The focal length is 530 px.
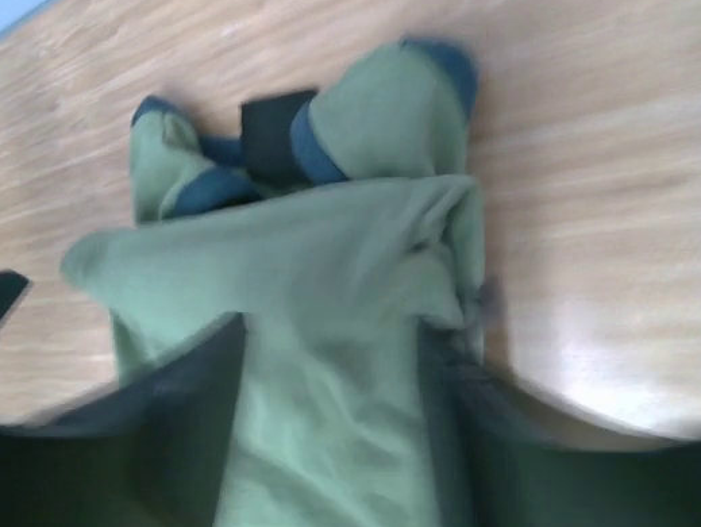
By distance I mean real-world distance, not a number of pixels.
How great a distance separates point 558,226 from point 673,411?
7.6 centimetres

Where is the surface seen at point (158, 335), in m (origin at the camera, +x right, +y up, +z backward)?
(-0.086, -0.033, -0.235)

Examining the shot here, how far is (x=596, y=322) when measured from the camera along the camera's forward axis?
19.2 cm

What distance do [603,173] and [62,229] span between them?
12.47 inches

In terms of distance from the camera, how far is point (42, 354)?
387 millimetres

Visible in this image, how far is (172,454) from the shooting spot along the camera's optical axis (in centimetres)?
8.7

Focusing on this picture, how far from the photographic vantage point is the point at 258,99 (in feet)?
0.785

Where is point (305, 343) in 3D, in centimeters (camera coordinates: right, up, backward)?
(-1.7, -3.0, -19.7)

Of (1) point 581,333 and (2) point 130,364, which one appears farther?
(2) point 130,364

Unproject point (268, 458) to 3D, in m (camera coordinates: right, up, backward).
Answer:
(-0.036, -0.085, -0.230)

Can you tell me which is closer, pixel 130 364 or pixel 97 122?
pixel 130 364

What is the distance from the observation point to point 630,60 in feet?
0.555

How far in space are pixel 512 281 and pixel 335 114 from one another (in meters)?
0.092

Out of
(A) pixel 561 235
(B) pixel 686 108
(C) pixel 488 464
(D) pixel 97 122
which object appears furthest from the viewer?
(D) pixel 97 122

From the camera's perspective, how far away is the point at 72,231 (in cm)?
33.5

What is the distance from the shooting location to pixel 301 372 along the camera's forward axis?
0.670 feet

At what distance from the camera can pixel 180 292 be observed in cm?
21.7

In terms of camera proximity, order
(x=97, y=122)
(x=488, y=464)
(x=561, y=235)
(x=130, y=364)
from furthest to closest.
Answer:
(x=97, y=122) → (x=130, y=364) → (x=561, y=235) → (x=488, y=464)

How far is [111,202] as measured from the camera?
12.14 inches

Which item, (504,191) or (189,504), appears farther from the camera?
(504,191)

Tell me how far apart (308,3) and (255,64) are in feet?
0.120

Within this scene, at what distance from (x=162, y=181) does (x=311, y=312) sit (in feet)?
0.334

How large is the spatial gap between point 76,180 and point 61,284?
7.9 cm
